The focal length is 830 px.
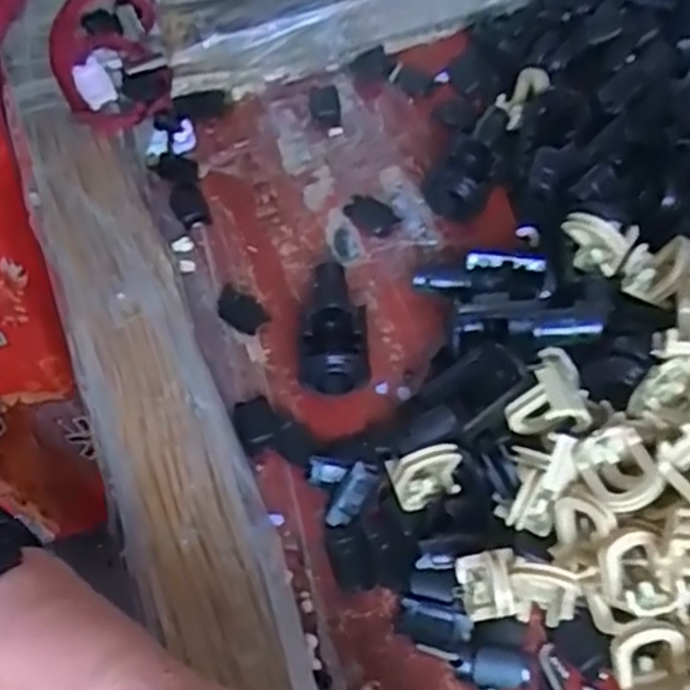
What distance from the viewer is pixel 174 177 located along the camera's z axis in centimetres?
37.4

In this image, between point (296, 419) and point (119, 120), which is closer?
point (296, 419)

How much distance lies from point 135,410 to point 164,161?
0.135 meters

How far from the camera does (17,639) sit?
195 mm

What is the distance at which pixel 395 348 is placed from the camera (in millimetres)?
329

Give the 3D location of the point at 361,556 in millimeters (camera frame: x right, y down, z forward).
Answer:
(6, 73, 280)

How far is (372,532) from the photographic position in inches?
11.16

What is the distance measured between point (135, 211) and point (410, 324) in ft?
0.401

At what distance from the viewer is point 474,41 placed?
41.1 cm

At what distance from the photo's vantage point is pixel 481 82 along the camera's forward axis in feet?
1.310

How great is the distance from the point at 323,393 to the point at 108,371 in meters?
0.081

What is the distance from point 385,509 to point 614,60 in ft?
0.723

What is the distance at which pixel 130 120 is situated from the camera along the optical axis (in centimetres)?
37.1

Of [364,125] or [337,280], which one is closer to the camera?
[337,280]

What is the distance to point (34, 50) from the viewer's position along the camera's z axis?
1.308 ft

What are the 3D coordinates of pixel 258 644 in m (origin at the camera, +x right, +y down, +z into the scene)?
(-0.027, 0.093, 0.251)

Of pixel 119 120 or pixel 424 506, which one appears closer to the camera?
pixel 424 506

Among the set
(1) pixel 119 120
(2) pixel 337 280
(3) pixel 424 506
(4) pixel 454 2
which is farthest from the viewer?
(4) pixel 454 2

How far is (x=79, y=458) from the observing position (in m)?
0.934

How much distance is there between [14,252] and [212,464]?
0.520m

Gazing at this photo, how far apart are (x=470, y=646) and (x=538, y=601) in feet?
0.092

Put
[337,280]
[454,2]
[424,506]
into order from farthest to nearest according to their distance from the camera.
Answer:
[454,2] → [337,280] → [424,506]

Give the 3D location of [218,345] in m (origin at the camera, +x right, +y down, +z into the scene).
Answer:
(-0.050, 0.001, 0.324)
